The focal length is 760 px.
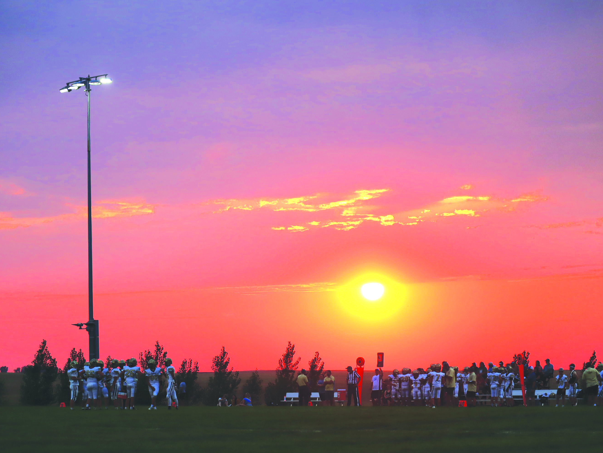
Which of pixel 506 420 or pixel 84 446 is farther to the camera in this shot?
pixel 506 420

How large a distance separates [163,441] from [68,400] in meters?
67.7

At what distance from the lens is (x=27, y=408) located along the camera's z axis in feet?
107

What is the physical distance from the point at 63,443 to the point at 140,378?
5242 centimetres

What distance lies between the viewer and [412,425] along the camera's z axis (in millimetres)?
20923

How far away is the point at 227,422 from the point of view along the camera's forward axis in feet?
72.8

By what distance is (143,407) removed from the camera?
3521cm

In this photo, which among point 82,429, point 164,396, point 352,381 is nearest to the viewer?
point 82,429

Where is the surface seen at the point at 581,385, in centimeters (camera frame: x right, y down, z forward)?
(1231, 700, 3325)

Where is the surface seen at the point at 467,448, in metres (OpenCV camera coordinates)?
(3.28, 4.38, 14.95)

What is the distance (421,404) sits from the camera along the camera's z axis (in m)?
37.3

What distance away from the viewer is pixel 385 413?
26531 mm

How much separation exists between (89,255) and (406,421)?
23518 millimetres

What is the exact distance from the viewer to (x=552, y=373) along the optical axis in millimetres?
37160

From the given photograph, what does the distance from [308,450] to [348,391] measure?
22.6 metres

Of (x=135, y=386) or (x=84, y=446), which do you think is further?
(x=135, y=386)

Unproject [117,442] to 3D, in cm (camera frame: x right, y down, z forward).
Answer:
(-403, 474, 1657)

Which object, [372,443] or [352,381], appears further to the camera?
[352,381]

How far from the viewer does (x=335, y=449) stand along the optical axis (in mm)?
15113

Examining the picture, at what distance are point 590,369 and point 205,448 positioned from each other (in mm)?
20067

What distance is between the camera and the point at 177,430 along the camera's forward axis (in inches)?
776

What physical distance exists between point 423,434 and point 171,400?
16.2 meters

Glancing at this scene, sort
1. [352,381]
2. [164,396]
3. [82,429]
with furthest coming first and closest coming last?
[164,396] > [352,381] > [82,429]
